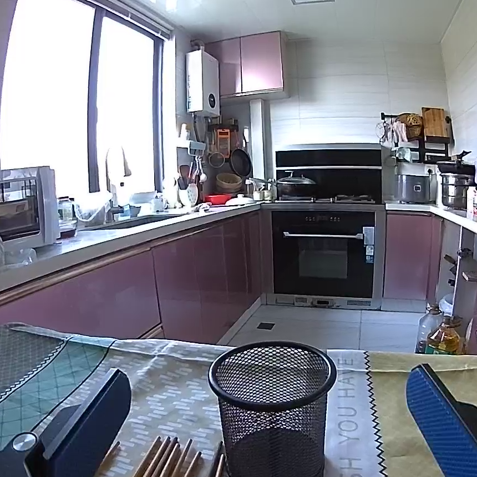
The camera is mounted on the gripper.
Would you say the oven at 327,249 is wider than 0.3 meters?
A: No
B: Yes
B: Yes

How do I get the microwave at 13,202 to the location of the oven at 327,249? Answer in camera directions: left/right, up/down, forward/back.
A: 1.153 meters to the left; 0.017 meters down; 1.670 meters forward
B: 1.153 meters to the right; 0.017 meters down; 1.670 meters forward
B: 1.153 meters to the right; 0.017 meters down; 1.670 meters forward

